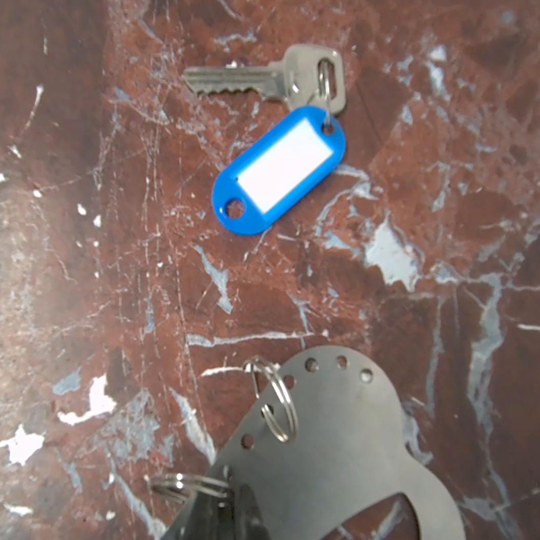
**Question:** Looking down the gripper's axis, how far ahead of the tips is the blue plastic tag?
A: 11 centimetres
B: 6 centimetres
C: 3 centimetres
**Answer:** B

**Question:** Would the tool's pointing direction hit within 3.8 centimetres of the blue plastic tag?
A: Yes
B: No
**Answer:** B

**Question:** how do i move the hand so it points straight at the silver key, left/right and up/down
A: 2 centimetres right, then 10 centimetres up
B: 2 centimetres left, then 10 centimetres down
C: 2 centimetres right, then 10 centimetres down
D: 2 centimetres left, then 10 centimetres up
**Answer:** A

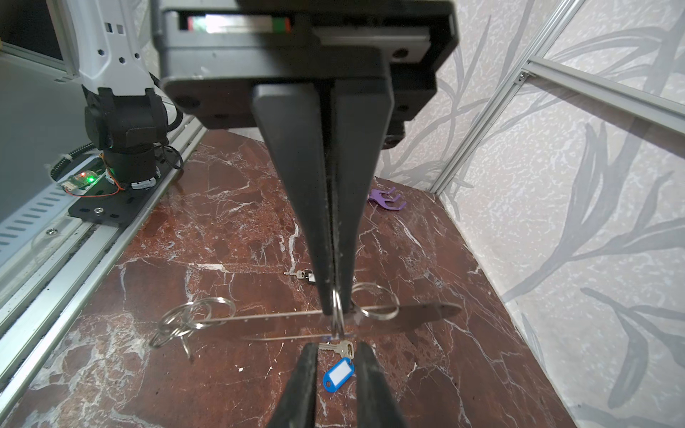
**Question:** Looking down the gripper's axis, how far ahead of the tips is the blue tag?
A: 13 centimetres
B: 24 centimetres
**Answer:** A

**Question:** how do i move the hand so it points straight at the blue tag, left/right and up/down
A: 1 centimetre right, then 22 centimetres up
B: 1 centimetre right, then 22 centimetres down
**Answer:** B

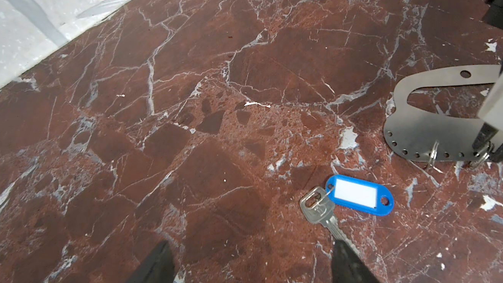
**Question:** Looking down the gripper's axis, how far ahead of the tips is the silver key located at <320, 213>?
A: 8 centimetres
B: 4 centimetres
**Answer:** A

